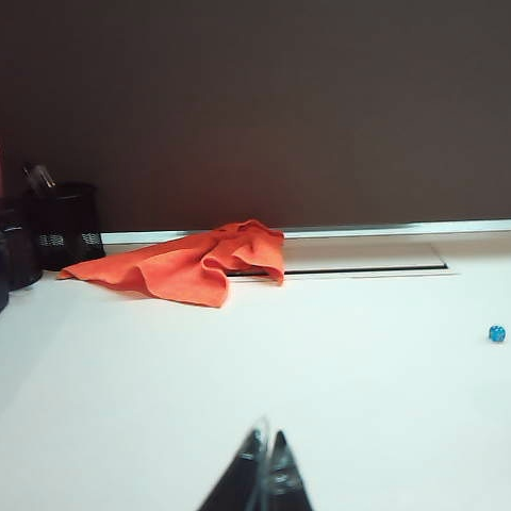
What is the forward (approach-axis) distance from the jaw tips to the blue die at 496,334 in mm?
307 mm
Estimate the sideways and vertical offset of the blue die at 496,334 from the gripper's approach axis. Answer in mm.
182 mm right, then 211 mm down
